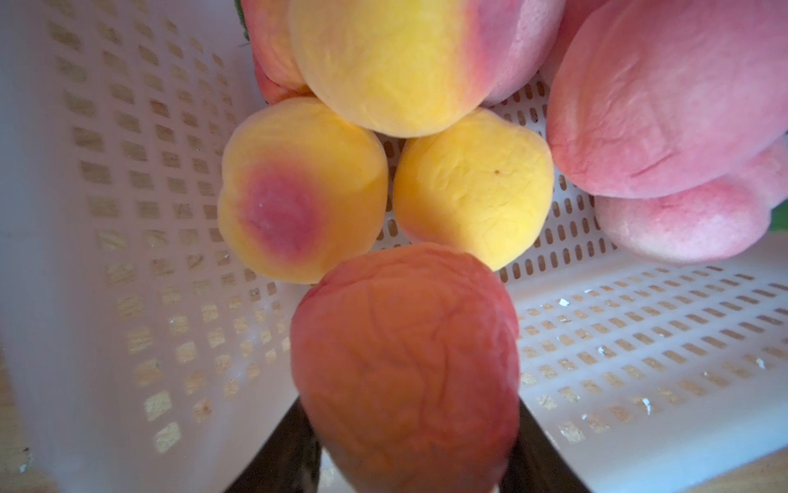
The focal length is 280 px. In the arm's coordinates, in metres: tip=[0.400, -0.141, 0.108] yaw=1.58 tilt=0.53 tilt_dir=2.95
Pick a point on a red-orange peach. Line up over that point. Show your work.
Red-orange peach: pixel (405, 363)
Spot straight below the gripper: (398, 395)
Error right in the picture: about -0.002 m
Error up in the picture: about 0.021 m
Picture right, in the arm's axes = (cos(yaw), sin(yaw)) = (cos(1.58), sin(1.58)) = (-0.009, 1.000)
Picture up, in the arm's axes = (-sin(yaw), cos(yaw)) = (-1.000, -0.009)
Move = error right * picture right + error up * picture up = -0.002 * (-0.009, 1.000) + 0.021 * (-1.000, -0.009) = (-0.021, -0.002) m
Target = tip + move = (0.400, -0.141) + (-0.021, -0.002) = (0.379, -0.143) m
Length of the move = sqrt((-0.021)^2 + (-0.002)^2) = 0.021 m
Lined up before moving (within 0.02 m)? 0.021 >= 0.02, so no
